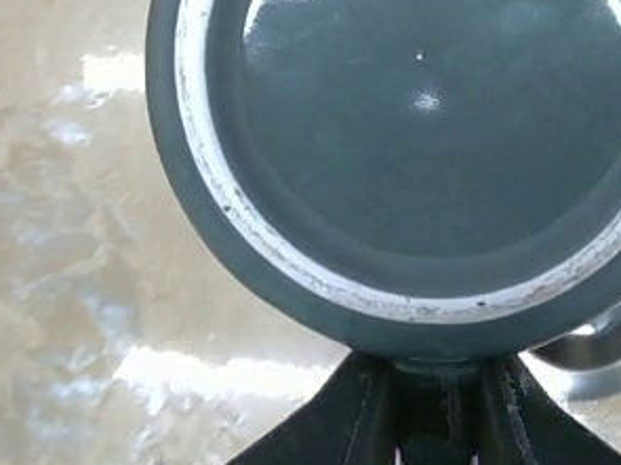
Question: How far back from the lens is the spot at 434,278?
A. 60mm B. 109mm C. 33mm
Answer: B

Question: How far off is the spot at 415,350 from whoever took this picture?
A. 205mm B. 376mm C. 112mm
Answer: C

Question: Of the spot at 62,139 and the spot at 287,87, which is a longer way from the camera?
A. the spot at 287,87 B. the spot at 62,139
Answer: B

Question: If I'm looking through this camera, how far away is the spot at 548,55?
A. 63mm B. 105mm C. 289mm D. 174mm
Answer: B

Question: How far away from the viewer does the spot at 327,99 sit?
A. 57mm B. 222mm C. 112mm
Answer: C

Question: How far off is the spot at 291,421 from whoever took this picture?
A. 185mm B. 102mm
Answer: B

